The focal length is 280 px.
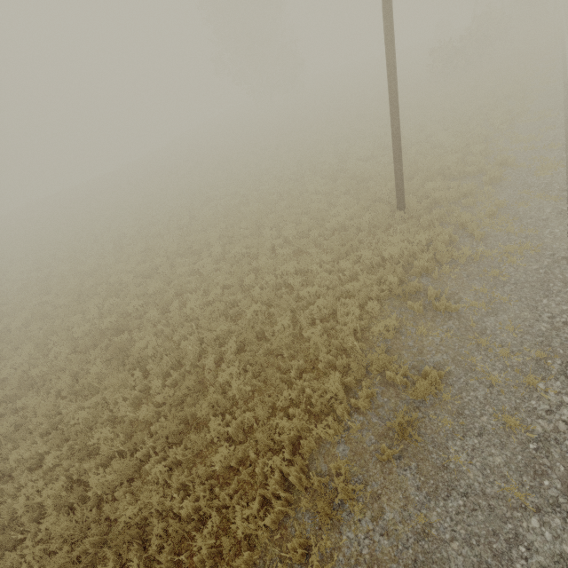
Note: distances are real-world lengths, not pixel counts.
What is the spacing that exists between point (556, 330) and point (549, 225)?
3.90m

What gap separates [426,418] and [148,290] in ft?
35.5

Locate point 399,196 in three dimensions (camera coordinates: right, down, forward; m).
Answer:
(4.12, -3.11, 10.09)

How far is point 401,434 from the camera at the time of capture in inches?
200

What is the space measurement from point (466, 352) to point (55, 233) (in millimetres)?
28902

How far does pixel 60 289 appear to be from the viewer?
48.2 ft

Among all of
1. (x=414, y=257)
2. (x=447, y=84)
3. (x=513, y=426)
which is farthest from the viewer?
(x=447, y=84)

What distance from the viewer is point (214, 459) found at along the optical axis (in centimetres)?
568

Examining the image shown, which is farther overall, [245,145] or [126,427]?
[245,145]

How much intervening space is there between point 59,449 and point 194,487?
4096 millimetres

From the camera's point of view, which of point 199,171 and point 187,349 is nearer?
point 187,349

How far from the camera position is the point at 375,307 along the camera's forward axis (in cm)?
743

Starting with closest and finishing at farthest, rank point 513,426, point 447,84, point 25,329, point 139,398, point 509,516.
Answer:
1. point 509,516
2. point 513,426
3. point 139,398
4. point 25,329
5. point 447,84

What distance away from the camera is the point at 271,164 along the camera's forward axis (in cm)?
2103

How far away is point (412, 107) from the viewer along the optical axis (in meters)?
19.8

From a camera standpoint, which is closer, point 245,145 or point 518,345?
point 518,345

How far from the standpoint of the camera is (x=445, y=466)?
4676 mm

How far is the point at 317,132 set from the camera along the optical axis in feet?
71.9

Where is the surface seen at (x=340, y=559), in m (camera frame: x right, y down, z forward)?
(0.84, 4.10, 4.23)

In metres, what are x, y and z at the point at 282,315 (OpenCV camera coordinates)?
(-0.04, 0.94, 8.44)

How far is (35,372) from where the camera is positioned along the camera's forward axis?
9.48 m
